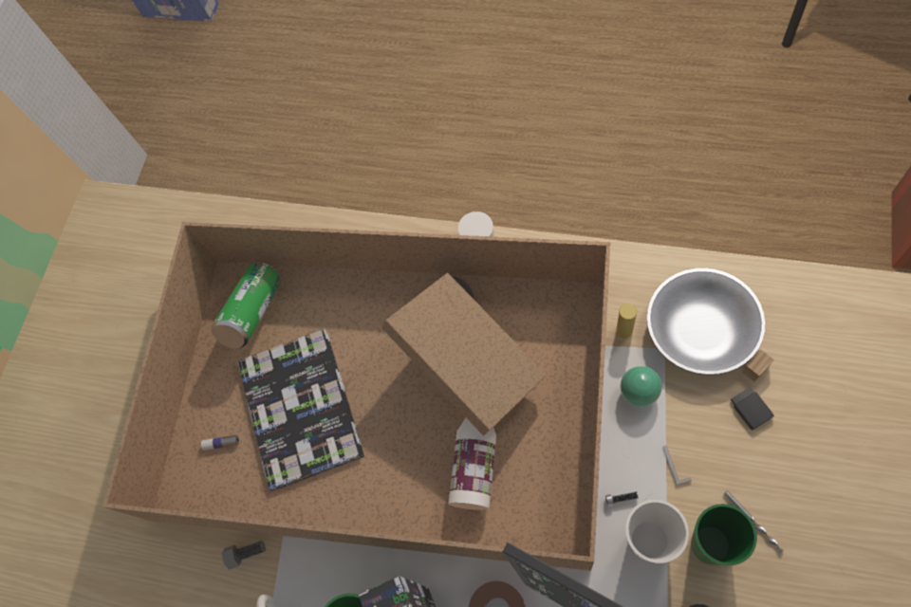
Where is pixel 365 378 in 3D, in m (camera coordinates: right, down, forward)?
(-0.127, 0.107, 1.132)

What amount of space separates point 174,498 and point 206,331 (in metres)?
0.25

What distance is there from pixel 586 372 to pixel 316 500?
0.41 meters

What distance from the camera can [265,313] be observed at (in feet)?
3.91

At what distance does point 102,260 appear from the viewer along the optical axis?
1.27m

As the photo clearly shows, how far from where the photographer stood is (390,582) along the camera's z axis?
32.66 inches

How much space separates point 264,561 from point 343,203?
1.42m

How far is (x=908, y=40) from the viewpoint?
229.9 centimetres

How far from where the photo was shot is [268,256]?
120.0 centimetres

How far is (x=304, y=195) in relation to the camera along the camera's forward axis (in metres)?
2.35

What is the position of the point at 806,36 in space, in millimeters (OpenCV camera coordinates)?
(1033, -787, 2349)

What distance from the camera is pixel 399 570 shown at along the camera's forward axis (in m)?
1.03

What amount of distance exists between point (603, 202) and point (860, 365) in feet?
4.02

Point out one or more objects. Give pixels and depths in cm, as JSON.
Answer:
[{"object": "book", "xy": [299, 410], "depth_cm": 111.4}, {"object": "block", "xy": [757, 365], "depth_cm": 104.4}]

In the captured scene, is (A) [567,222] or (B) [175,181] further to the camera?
(B) [175,181]

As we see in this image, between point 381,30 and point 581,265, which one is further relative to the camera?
point 381,30

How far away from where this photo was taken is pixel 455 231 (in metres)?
1.21
